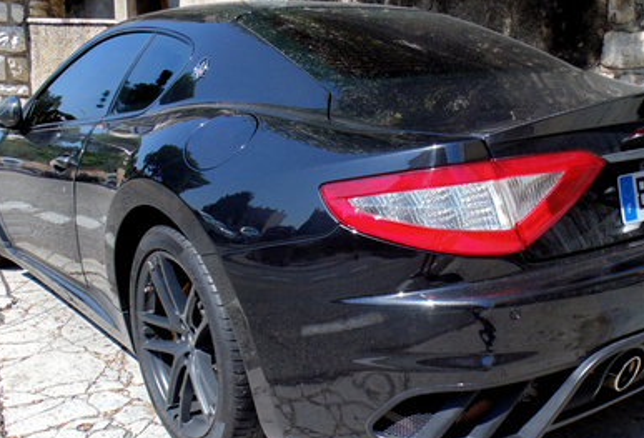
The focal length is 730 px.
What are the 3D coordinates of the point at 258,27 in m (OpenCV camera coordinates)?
(-0.22, -0.66, 2.55)

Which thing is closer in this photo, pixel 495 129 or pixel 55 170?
pixel 495 129

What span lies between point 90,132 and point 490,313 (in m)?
1.93

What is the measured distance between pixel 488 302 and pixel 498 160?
0.33 metres

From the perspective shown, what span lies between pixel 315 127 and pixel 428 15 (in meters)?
1.33

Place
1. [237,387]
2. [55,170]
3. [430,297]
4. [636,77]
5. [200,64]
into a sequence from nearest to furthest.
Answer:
1. [430,297]
2. [237,387]
3. [200,64]
4. [55,170]
5. [636,77]

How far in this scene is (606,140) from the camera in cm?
182

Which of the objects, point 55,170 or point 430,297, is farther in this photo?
point 55,170

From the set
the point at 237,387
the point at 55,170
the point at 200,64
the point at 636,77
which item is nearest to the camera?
the point at 237,387

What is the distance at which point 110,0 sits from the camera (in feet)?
31.4

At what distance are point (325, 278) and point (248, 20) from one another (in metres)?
1.22

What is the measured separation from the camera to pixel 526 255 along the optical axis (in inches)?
67.7

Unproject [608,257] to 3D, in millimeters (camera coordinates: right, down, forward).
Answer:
(722, 97, 1829)

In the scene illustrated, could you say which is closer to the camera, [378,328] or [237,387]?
[378,328]

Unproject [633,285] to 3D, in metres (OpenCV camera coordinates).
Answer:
(0.78, 0.17, 1.82)

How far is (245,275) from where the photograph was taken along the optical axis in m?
1.96

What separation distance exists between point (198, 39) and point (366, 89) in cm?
88

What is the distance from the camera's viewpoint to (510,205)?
1.69m

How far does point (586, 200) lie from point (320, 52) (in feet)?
3.18

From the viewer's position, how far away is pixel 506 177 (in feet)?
5.53

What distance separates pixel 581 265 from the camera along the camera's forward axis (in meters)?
1.78

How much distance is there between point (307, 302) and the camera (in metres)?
1.83

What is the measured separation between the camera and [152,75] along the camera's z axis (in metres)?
2.82
